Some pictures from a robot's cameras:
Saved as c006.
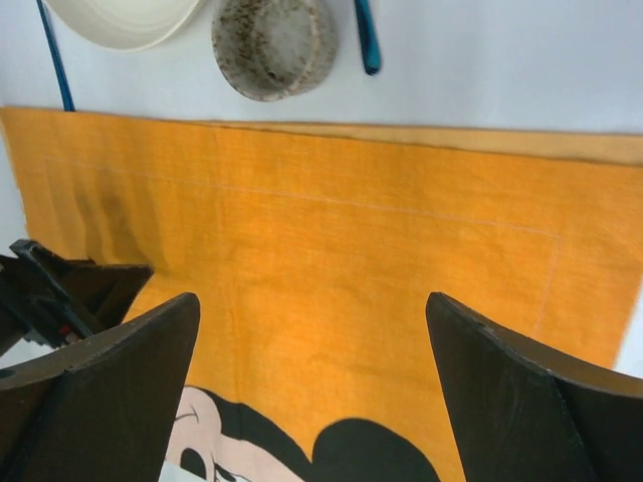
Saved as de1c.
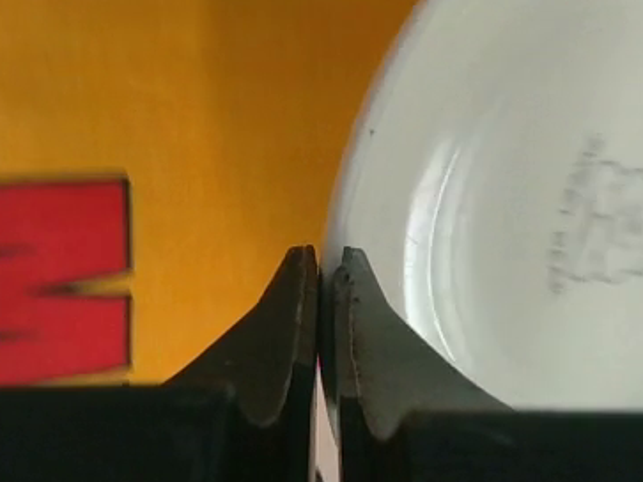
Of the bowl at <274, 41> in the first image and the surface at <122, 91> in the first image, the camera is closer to the bowl at <274, 41> in the first image.
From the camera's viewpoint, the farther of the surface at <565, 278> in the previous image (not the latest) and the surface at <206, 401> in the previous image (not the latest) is the surface at <206, 401> in the previous image (not the latest).
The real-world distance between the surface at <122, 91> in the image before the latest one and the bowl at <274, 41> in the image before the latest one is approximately 5.9 in.
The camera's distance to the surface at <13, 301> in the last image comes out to 8.7 in.
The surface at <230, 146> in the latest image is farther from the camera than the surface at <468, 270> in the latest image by 1.9 in.
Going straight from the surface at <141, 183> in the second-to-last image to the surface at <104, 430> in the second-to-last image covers 12.0 in.
